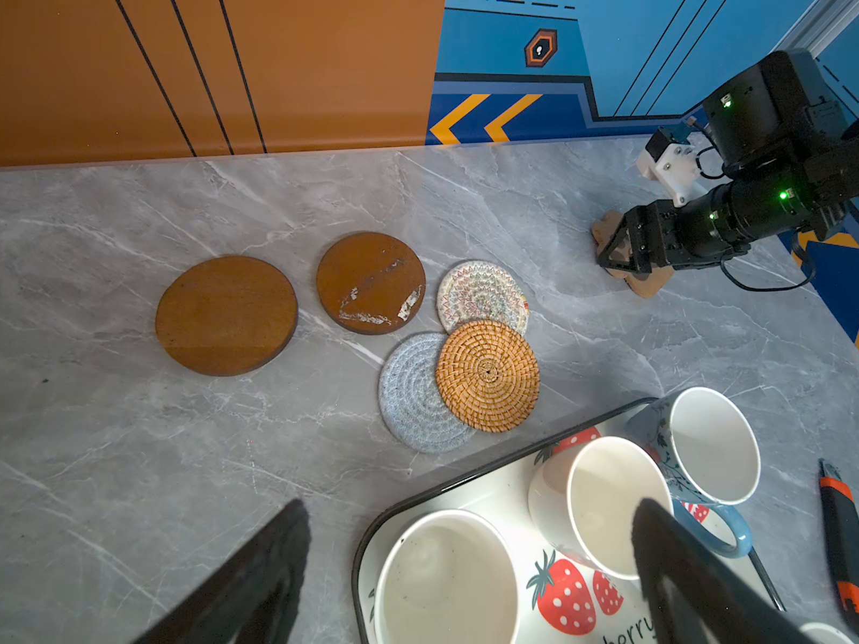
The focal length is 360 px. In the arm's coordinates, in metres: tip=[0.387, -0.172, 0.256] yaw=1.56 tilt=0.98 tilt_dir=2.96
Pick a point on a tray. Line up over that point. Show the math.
Tray: at (491, 490)
Where the gripper would land: (412, 523)
Gap right in the picture ≈ 0.082 m
Gap up in the picture ≈ 0.024 m
Picture right, in the arm's axes = (cos(yaw), sin(yaw)) = (cos(1.56), sin(1.56)) = (0.011, 1.000)
Picture up, in the arm's axes = (-sin(yaw), cos(yaw)) = (-1.000, 0.011)
Move = gap right × picture right + gap up × picture up = 0.082 × (0.011, 1.000) + 0.024 × (-1.000, 0.011) = (-0.023, 0.082) m
New position = tip + move = (0.387, -0.172) + (-0.023, 0.082) = (0.364, -0.090) m
Length of the move = √((-0.023)² + 0.082²) = 0.085 m
Lined up to begin with (within 0.02 m)? 0.085 ≥ 0.02, so no
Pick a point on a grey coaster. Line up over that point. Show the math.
Grey coaster: at (419, 419)
Where the gripper would land: (412, 523)
Gap right in the picture ≈ 0.013 m
Gap up in the picture ≈ 0.080 m
Picture right, in the arm's axes = (cos(yaw), sin(yaw)) = (cos(1.56), sin(1.56)) = (0.011, 1.000)
Picture up, in the arm's axes = (-sin(yaw), cos(yaw)) = (-1.000, 0.011)
Move = gap right × picture right + gap up × picture up = 0.013 × (0.011, 1.000) + 0.080 × (-1.000, 0.011) = (-0.080, 0.014) m
New position = tip + move = (0.387, -0.172) + (-0.080, 0.014) = (0.307, -0.158) m
Length of the move = √((-0.080)² + 0.014²) = 0.081 m
Lined up to begin with (within 0.02 m)? 0.081 ≥ 0.02, so no
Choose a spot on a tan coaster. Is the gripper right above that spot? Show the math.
Tan coaster: at (487, 370)
Where the gripper would land: (412, 523)
Gap right in the picture ≈ 0.079 m
Gap up in the picture ≈ 0.128 m
Picture right, in the arm's axes = (cos(yaw), sin(yaw)) = (cos(1.56), sin(1.56)) = (0.011, 1.000)
Picture up, in the arm's axes = (-sin(yaw), cos(yaw)) = (-1.000, 0.011)
Move = gap right × picture right + gap up × picture up = 0.079 × (0.011, 1.000) + 0.128 × (-1.000, 0.011) = (-0.127, 0.080) m
New position = tip + move = (0.387, -0.172) + (-0.127, 0.080) = (0.260, -0.092) m
Length of the move = √((-0.127)² + 0.080²) = 0.150 m
Lined up (within 0.02 m)? 0.150 ≥ 0.02, so no
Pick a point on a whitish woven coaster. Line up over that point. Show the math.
Whitish woven coaster: at (480, 293)
Where the gripper would land: (412, 523)
Gap right in the picture ≈ 0.074 m
Gap up in the picture ≈ 0.214 m
Picture right, in the arm's axes = (cos(yaw), sin(yaw)) = (cos(1.56), sin(1.56)) = (0.011, 1.000)
Picture up, in the arm's axes = (-sin(yaw), cos(yaw)) = (-1.000, 0.011)
Move = gap right × picture right + gap up × picture up = 0.074 × (0.011, 1.000) + 0.214 × (-1.000, 0.011) = (-0.213, 0.076) m
New position = tip + move = (0.387, -0.172) + (-0.213, 0.076) = (0.174, -0.096) m
Length of the move = √((-0.213)² + 0.076²) = 0.226 m
Lined up to begin with (within 0.02 m)? 0.226 ≥ 0.02, so no
